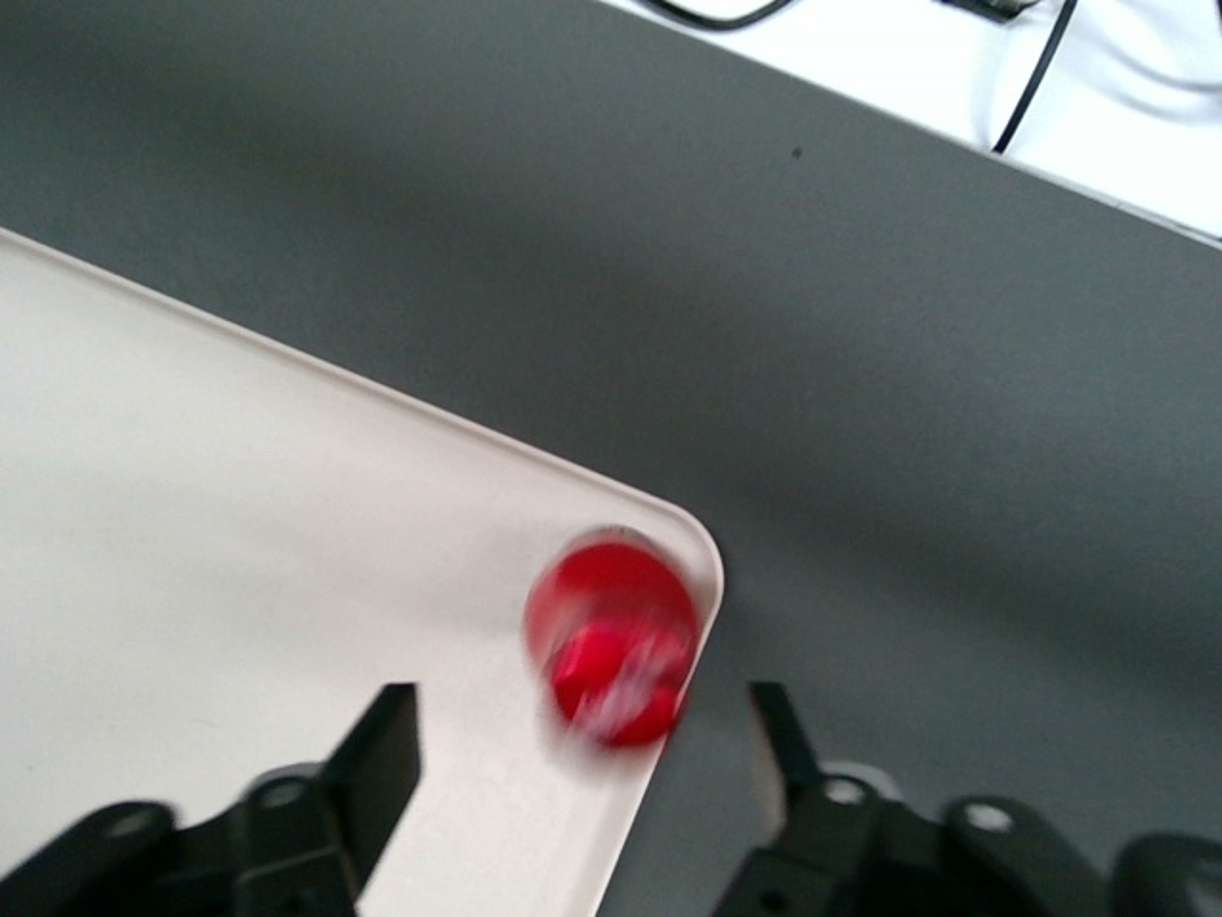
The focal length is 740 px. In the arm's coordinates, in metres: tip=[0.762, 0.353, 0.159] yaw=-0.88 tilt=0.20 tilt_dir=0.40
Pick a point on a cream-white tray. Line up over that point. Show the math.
Cream-white tray: at (287, 499)
Where the gripper would land: (574, 695)
Offset right in the image: about -0.125 m
Offset up in the image: about 0.049 m
Image right, in the arm's axes = (cos(yaw), sin(yaw)) = (cos(-0.88), sin(-0.88)) = (0.637, -0.771)
Image up, in the arm's axes = (-sin(yaw), cos(yaw)) = (0.771, 0.637)
Move = offset right * image right + offset up * image up = -0.125 * (0.637, -0.771) + 0.049 * (0.771, 0.637) = (-0.042, 0.128) m
Target = tip + move = (0.762, 0.353) + (-0.042, 0.128) = (0.720, 0.481) m
Distance to move = sqrt((-0.042)^2 + 0.128^2) = 0.135 m
Already lined up (within 0.02 m)? 0.135 >= 0.02, so no
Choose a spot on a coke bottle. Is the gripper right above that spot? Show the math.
Coke bottle: at (613, 640)
Where the gripper would land: (574, 695)
Offset right in the image: about 0.009 m
Offset up in the image: about 0.013 m
Image right, in the arm's axes = (cos(yaw), sin(yaw)) = (cos(-0.88), sin(-0.88)) = (0.637, -0.771)
Image up, in the arm's axes = (-sin(yaw), cos(yaw)) = (0.771, 0.637)
Move = offset right * image right + offset up * image up = 0.009 * (0.637, -0.771) + 0.013 * (0.771, 0.637) = (0.016, 0.001) m
Target = tip + move = (0.762, 0.353) + (0.016, 0.001) = (0.778, 0.354) m
Distance to move = sqrt(0.016^2 + 0.001^2) = 0.016 m
Lined up (within 0.02 m)? 0.016 < 0.02, so yes
